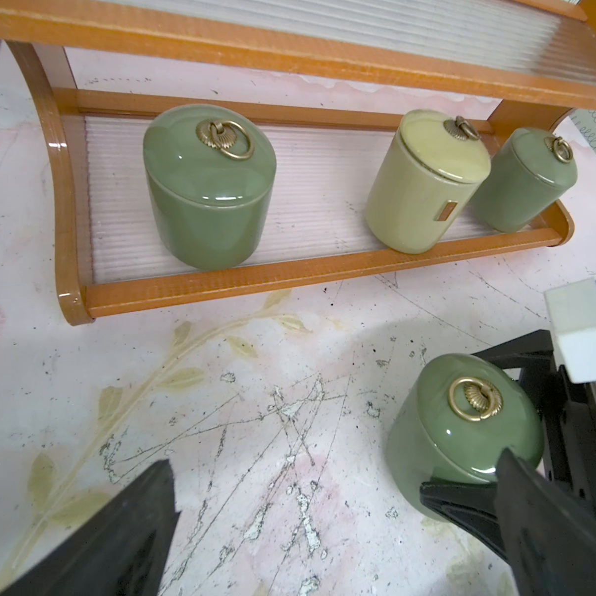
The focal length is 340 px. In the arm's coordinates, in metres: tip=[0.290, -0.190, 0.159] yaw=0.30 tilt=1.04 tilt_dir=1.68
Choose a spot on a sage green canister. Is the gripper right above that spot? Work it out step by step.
Sage green canister: at (207, 152)
Spot straight below the gripper: (267, 493)
Offset right in the image ≈ -0.065 m
Offset up in the image ≈ 0.149 m
Image right, in the arm's axes = (cos(yaw), sin(yaw)) = (cos(0.30), sin(0.30)) = (0.955, 0.296)
Image up, in the arm's axes = (-sin(yaw), cos(yaw)) = (-0.296, 0.955)
Move = offset right × image right + offset up × image up = -0.065 × (0.955, 0.296) + 0.149 × (-0.296, 0.955) = (-0.106, 0.123) m
Goal = tip + move = (0.290, -0.190) + (-0.106, 0.123) = (0.184, -0.067) m
Distance to move = √((-0.106)² + 0.123²) = 0.162 m
Lined up (within 0.02 m)? 0.162 ≥ 0.02, so no
